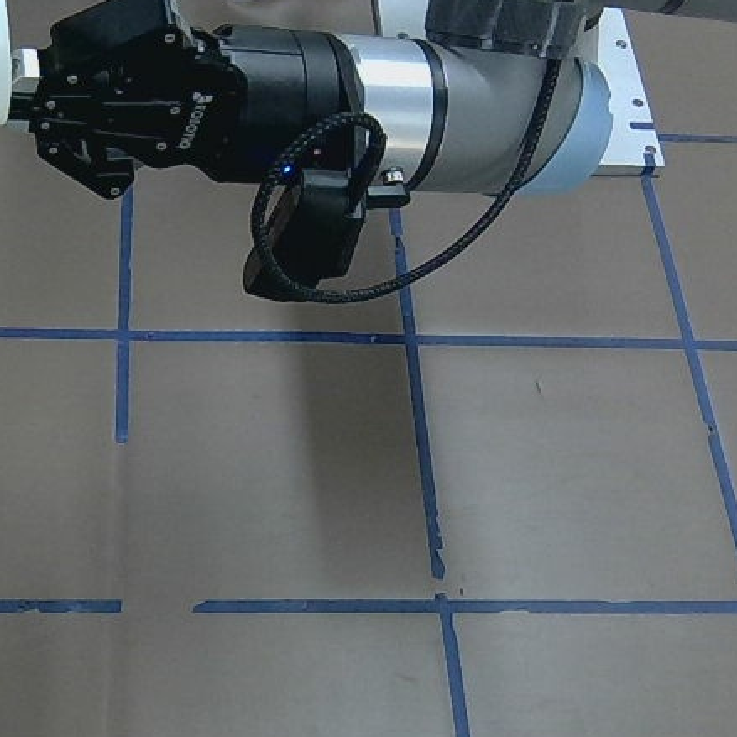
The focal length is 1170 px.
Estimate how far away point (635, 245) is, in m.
1.038
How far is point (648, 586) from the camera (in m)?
0.875
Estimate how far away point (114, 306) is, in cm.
98.4
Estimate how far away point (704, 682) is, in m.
0.841
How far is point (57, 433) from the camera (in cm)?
91.8
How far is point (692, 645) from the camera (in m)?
0.859
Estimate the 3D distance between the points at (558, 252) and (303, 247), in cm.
57.0
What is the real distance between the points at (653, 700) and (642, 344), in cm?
31.0
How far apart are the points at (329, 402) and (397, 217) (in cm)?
20.5
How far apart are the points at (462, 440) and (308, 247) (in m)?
0.438
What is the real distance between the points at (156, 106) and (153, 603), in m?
0.418
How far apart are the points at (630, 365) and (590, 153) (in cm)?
41.4
